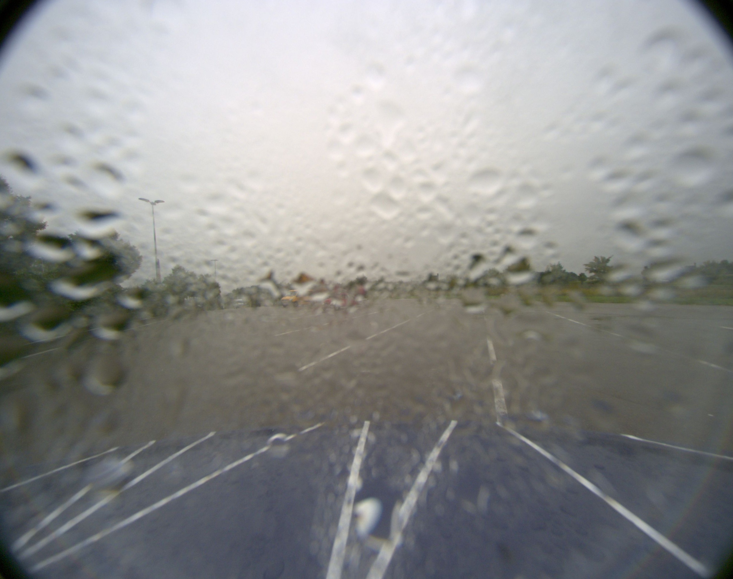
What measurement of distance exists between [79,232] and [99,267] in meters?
3.12

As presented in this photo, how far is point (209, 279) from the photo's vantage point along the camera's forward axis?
45.5m

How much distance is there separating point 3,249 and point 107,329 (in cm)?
663

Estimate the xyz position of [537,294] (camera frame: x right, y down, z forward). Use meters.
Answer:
(17.31, 0.22, 26.31)

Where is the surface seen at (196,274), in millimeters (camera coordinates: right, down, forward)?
(-23464, -2391, 35313)

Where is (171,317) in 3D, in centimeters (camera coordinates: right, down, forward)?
(-1522, 197, 1990)

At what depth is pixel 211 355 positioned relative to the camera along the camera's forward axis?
726cm

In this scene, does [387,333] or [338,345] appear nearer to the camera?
[338,345]

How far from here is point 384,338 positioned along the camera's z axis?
8.72 metres

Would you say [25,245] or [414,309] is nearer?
[25,245]

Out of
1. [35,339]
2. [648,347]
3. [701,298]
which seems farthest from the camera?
[701,298]

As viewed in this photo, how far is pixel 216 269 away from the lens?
5227 centimetres

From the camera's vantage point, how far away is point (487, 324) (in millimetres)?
11357

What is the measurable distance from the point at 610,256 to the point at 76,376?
79437mm

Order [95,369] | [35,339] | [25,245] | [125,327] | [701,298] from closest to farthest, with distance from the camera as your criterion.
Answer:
[95,369]
[25,245]
[35,339]
[125,327]
[701,298]

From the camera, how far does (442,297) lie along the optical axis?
3647 cm

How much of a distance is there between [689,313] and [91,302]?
2957 cm

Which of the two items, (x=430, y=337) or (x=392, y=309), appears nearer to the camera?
(x=430, y=337)

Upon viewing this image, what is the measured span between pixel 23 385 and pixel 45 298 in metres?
8.05

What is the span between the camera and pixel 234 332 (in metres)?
11.6

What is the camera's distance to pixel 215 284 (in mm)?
46579

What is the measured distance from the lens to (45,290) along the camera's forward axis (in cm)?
1034

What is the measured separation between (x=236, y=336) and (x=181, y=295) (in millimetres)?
22122
